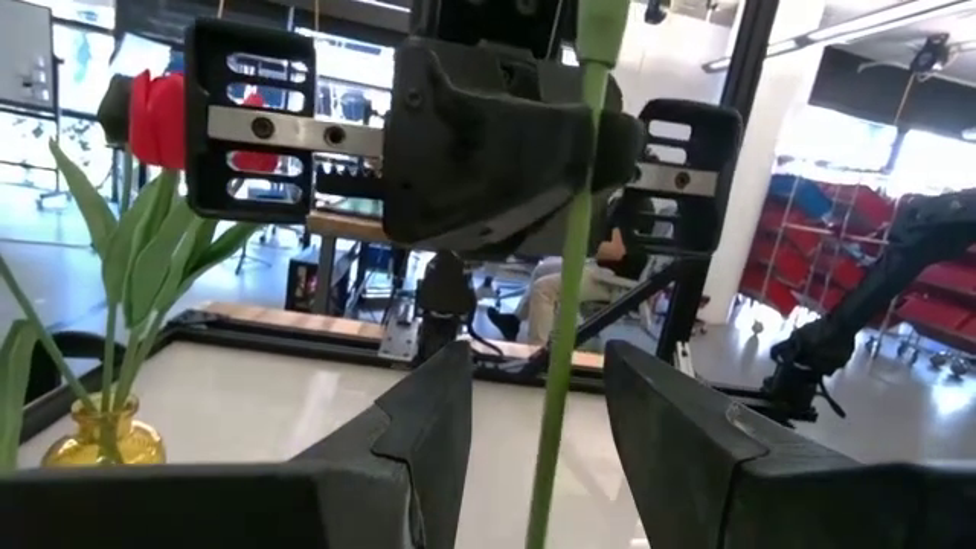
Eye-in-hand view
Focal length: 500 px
> After turning this image 90 degrees to the left, is the vase seen at 133,449 in the bottom or top half?
bottom
> Viewing the camera frame through a mirror by mistake, on which side of the gripper would the green stem seen at 25,304 seem to be, left or right?
right
